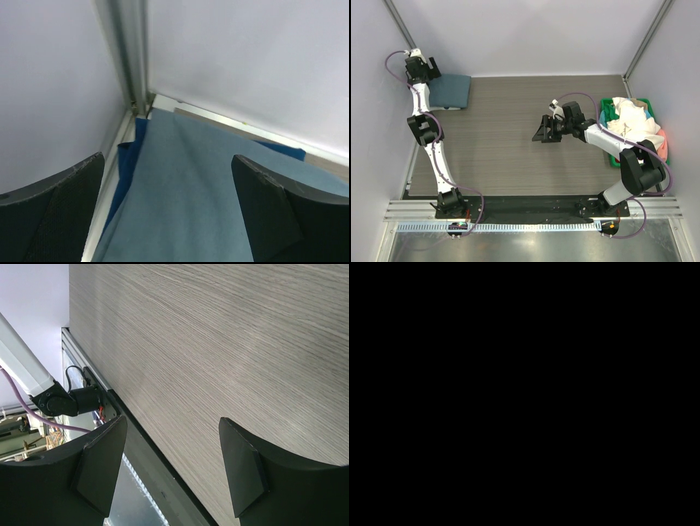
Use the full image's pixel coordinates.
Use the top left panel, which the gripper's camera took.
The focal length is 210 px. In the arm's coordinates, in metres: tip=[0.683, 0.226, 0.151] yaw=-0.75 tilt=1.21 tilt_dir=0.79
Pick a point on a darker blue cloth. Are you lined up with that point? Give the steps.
Darker blue cloth: pixel (126, 164)
Going straight down, the gripper lands at: (164, 174)
Gap right in the picture ≈ -0.041 m
Gap up in the picture ≈ 0.011 m
Picture right, in the arm's axes = (cos(yaw), sin(yaw)) = (cos(-0.75), sin(-0.75)) = (0.732, -0.682)
Picture up, in the arm's axes = (-sin(yaw), cos(yaw)) = (0.682, 0.732)
Move = gap right × picture right + gap up × picture up = -0.041 × (0.732, -0.682) + 0.011 × (0.682, 0.732) = (-0.023, 0.036) m
Target = tip + move = (0.683, 0.226) + (-0.023, 0.036) = (0.660, 0.262) m
Length of the move = √((-0.023)² + 0.036²) = 0.043 m
Lined up (within 0.02 m)? 0.043 ≥ 0.02, so no
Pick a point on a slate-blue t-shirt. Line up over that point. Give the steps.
Slate-blue t-shirt: pixel (185, 190)
Going straight down, the gripper lands at: (164, 174)
Gap right in the picture ≈ 0.023 m
Gap up in the picture ≈ -0.017 m
Picture right, in the arm's axes = (cos(yaw), sin(yaw)) = (cos(-0.75), sin(-0.75)) = (0.732, -0.682)
Picture up, in the arm's axes = (-sin(yaw), cos(yaw)) = (0.682, 0.732)
Move = gap right × picture right + gap up × picture up = 0.023 × (0.732, -0.682) + (-0.017) × (0.682, 0.732) = (0.005, -0.028) m
Target = tip + move = (0.683, 0.226) + (0.005, -0.028) = (0.688, 0.198) m
Length of the move = √(0.005² + (-0.028)²) = 0.028 m
Lined up already (within 0.02 m)? 0.028 ≥ 0.02, so no
